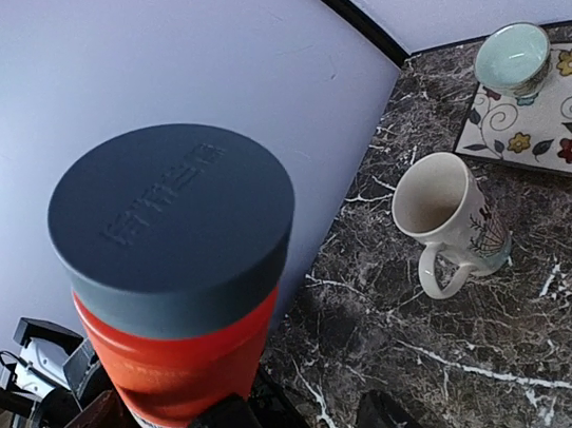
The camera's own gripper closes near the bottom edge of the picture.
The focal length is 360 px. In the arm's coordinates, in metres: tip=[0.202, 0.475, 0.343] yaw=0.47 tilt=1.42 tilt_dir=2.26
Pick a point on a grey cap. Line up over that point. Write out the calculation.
Grey cap: pixel (170, 219)
Going straight down, the gripper lands at: (242, 411)
Gap right in the image: about 0.042 m, after correcting for the viewing angle (in raw pixels, the point is left of the landing spot)
Gap up in the image: about 0.014 m
Image right, in the arm's axes = (cos(yaw), sin(yaw)) = (cos(0.47), sin(0.47)) = (0.892, 0.453)
Image up, in the arm's axes = (-sin(yaw), cos(yaw)) = (-0.453, 0.892)
Move = gap right * image right + gap up * image up = 0.042 * (0.892, 0.453) + 0.014 * (-0.453, 0.892) = (0.031, 0.032) m
Target = tip + move = (0.202, 0.475) + (0.031, 0.032) = (0.233, 0.507) m
Distance to move = sqrt(0.031^2 + 0.032^2) = 0.045 m
Lined up to begin with (within 0.02 m)? 0.045 >= 0.02, so no
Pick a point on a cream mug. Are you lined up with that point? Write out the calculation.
Cream mug: pixel (442, 209)
Going straight down, the gripper lands at: (242, 411)
Gap right in the image: about 0.032 m
Gap up in the image: about 0.243 m
Image right, in the arm's axes = (cos(yaw), sin(yaw)) = (cos(0.47), sin(0.47)) = (0.892, 0.453)
Image up, in the arm's axes = (-sin(yaw), cos(yaw)) = (-0.453, 0.892)
Move = gap right * image right + gap up * image up = 0.032 * (0.892, 0.453) + 0.243 * (-0.453, 0.892) = (-0.082, 0.231) m
Target = tip + move = (0.202, 0.475) + (-0.082, 0.231) = (0.120, 0.706) m
Distance to move = sqrt((-0.082)^2 + 0.231^2) = 0.245 m
Lined up (within 0.02 m)? 0.245 >= 0.02, so no
